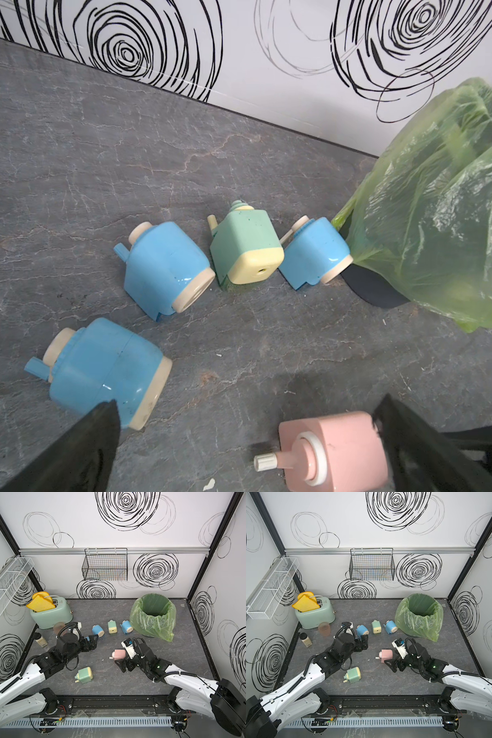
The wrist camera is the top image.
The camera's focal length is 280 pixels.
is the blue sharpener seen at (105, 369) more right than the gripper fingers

nope

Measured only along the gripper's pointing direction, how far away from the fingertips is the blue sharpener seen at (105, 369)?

Something like 69 millimeters.

